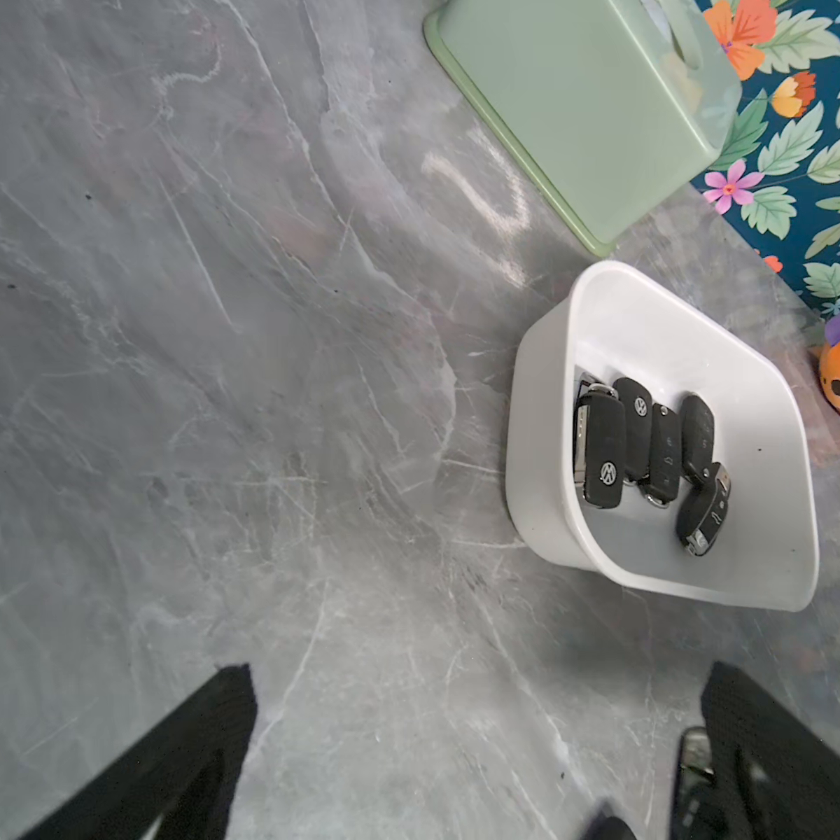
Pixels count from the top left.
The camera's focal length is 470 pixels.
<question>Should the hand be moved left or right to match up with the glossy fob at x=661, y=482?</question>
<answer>Right</answer>
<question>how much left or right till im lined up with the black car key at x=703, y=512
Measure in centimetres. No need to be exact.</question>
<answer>15 centimeters right</answer>
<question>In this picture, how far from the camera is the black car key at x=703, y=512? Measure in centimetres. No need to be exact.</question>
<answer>Approx. 34 centimeters</answer>
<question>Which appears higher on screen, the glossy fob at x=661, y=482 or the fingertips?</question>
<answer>The glossy fob at x=661, y=482</answer>
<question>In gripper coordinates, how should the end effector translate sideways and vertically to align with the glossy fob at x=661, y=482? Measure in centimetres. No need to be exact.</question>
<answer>12 centimeters right, 9 centimeters down</answer>
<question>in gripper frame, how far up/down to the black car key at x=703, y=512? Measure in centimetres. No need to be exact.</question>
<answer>12 centimeters down</answer>
